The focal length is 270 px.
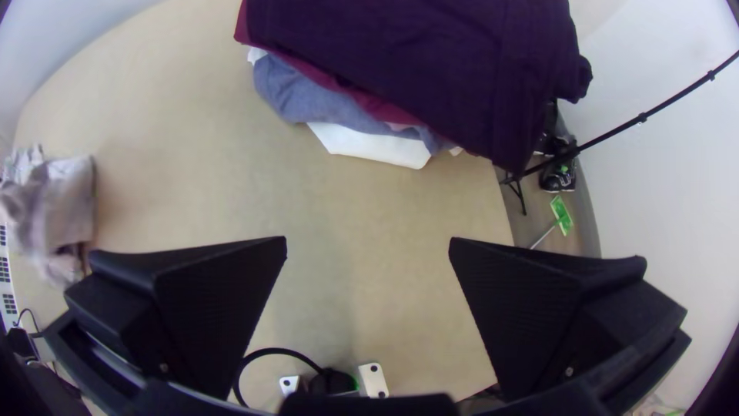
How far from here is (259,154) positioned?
0.917 feet

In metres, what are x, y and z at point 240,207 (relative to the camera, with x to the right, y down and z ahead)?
(-0.141, 0.034, 0.262)

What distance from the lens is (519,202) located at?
4.386 feet

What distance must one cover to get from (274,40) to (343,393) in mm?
321

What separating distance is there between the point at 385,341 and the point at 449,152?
0.232 metres

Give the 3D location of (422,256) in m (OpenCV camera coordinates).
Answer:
(0.057, 0.088, 0.277)

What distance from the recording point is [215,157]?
271mm

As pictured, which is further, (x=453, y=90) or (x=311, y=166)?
(x=311, y=166)

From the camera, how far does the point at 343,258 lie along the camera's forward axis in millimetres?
266

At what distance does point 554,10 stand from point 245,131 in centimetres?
33.4

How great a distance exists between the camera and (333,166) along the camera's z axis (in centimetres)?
28.8

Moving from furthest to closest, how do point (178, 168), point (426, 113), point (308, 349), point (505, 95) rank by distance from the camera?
point (178, 168), point (308, 349), point (426, 113), point (505, 95)

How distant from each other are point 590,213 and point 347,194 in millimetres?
1858

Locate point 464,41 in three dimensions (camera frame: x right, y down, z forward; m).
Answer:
(0.063, -0.091, 0.153)

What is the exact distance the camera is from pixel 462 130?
0.546 ft

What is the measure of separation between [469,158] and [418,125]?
0.361 ft

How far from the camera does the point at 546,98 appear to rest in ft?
0.473

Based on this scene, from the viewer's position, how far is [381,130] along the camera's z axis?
0.257 m

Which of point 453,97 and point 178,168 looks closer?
point 453,97

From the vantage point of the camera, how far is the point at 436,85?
6.43 inches

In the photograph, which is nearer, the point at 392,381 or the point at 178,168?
the point at 392,381

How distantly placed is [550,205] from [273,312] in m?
1.691

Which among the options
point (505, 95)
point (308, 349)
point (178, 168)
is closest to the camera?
point (505, 95)
